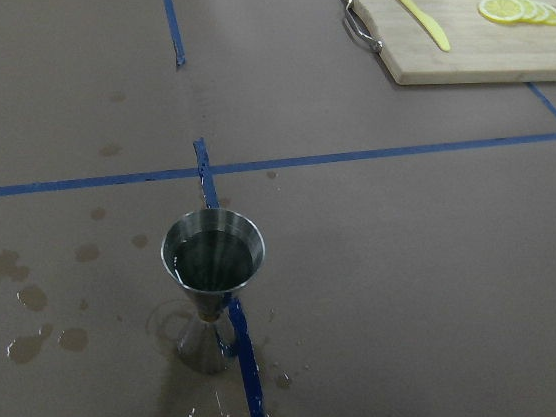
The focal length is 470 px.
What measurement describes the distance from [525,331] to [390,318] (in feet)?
0.34

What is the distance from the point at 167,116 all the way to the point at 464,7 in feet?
1.43

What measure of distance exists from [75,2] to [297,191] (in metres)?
0.37

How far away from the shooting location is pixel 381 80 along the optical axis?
523 millimetres

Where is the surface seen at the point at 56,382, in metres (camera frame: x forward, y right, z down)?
(0.278, -0.134, 0.106)

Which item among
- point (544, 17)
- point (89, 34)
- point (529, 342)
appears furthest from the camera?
point (544, 17)

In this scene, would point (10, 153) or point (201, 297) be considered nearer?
point (201, 297)

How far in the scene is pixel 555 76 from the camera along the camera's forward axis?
562 mm

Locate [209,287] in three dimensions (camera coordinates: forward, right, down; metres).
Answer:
(0.251, -0.037, 0.043)

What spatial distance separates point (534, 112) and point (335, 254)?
1.051 feet

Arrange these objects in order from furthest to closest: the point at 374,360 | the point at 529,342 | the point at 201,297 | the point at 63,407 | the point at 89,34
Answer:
1. the point at 89,34
2. the point at 529,342
3. the point at 374,360
4. the point at 63,407
5. the point at 201,297

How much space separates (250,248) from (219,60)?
0.33 metres

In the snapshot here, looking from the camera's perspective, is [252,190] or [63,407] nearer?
[63,407]

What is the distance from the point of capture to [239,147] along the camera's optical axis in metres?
0.43

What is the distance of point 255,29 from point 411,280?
0.36 m

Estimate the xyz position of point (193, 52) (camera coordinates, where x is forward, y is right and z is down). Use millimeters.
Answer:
(512, -92, -170)

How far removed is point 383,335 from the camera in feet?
1.07

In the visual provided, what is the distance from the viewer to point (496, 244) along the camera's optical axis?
392mm

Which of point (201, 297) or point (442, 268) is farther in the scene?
point (442, 268)

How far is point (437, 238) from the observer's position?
15.27 inches

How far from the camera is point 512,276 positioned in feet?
1.22

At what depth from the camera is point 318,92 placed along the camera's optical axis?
49.4cm

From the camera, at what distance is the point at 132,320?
30.9 centimetres
